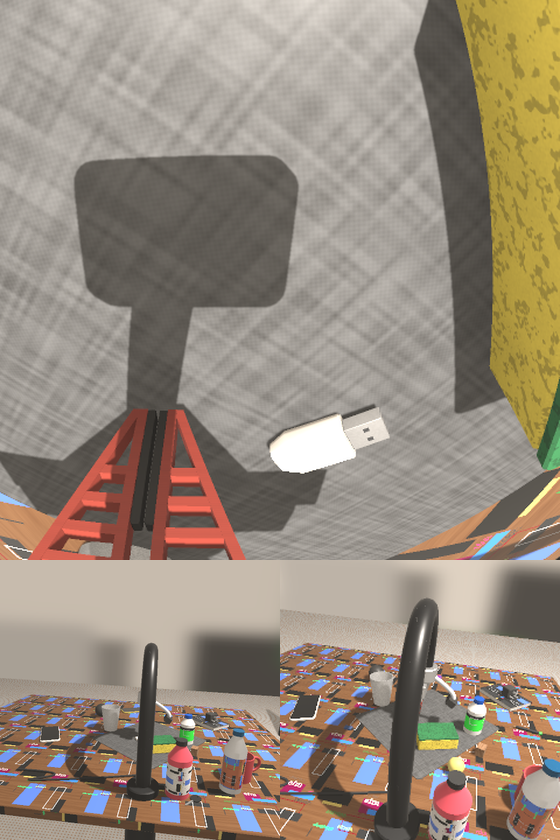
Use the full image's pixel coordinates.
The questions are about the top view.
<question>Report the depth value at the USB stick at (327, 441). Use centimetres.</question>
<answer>11.7</answer>
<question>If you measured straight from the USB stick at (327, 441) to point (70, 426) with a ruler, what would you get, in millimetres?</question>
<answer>84</answer>
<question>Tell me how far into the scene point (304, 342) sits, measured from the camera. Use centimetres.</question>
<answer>10.8</answer>
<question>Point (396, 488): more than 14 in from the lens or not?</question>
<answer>no</answer>
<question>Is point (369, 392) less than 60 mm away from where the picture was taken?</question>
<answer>no</answer>
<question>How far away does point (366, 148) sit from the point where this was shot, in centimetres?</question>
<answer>8.1</answer>
